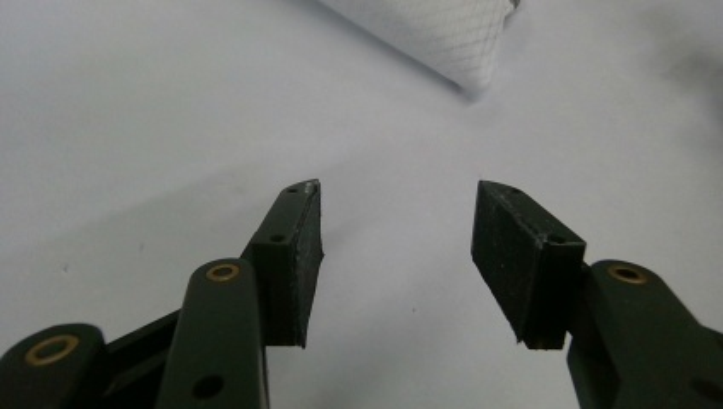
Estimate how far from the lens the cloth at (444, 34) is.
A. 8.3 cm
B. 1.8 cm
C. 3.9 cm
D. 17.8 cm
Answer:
D
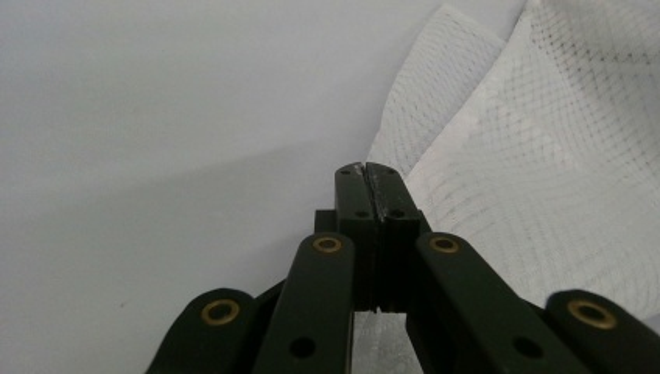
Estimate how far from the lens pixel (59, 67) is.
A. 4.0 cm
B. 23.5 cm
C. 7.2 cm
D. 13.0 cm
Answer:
D
